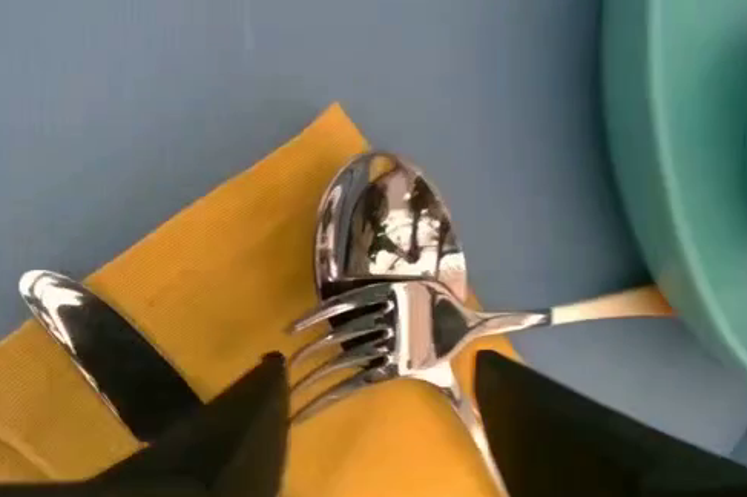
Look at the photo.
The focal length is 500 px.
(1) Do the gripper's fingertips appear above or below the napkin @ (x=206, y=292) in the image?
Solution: In the image, the gripper's fingertips are below the napkin @ (x=206, y=292).
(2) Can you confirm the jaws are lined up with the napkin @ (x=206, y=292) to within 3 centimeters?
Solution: no
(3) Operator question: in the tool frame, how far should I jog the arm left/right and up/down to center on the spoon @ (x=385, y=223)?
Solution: Move the gripper 0.2 centimeters to the right and 2.9 centimeters up.
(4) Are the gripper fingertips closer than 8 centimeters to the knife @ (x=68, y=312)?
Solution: yes
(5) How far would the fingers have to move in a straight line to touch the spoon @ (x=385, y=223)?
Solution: roughly 3.3 centimeters
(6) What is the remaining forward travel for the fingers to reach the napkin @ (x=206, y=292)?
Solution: Estimated 1.1 centimeters.
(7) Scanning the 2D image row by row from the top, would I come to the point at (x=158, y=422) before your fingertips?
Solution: No.
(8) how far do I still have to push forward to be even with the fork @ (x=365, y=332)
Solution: Still 1.0 centimeters.
